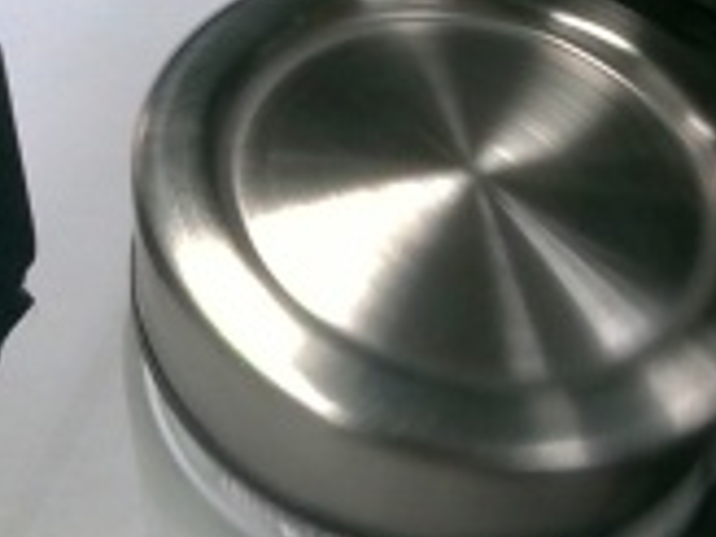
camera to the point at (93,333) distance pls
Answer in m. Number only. 0.260
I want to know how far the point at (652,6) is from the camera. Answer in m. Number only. 0.136
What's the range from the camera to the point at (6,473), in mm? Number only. 238
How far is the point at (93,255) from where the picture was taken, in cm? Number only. 27.3
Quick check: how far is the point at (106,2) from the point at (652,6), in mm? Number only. 240
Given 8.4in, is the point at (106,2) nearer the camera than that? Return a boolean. False
